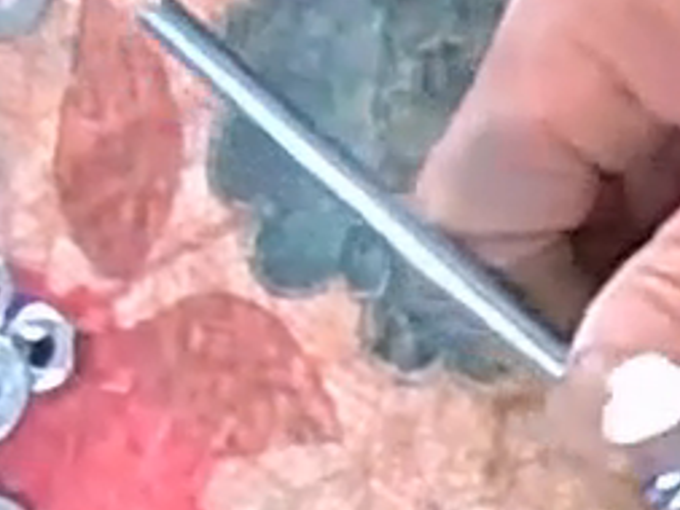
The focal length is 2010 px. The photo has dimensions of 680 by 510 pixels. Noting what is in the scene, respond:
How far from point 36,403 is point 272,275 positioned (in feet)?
0.151

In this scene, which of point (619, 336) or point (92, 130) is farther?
point (92, 130)

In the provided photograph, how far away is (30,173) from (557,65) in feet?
0.401

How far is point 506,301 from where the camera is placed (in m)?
0.272

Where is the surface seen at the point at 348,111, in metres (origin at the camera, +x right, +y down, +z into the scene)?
(0.001, -0.024, 0.337)

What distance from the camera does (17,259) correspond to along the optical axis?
1.150 feet

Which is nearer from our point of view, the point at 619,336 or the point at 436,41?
the point at 619,336

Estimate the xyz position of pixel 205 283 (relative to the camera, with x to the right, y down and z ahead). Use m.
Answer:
(-0.023, 0.005, 0.339)

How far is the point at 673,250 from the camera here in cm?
25.4

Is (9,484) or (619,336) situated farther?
(9,484)

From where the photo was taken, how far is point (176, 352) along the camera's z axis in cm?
33.8

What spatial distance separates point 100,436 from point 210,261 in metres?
0.035

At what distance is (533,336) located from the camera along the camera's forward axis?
0.885ft

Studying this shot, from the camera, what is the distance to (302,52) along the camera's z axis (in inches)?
13.46

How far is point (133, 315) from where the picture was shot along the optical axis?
343 millimetres

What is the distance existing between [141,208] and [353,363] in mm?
48

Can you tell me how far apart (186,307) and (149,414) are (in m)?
0.019

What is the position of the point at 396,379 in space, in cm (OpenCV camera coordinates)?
(0.9, 2.0, 32.4)

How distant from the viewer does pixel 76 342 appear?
1.123ft

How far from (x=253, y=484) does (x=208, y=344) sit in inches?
1.01

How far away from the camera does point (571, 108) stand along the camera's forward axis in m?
0.265
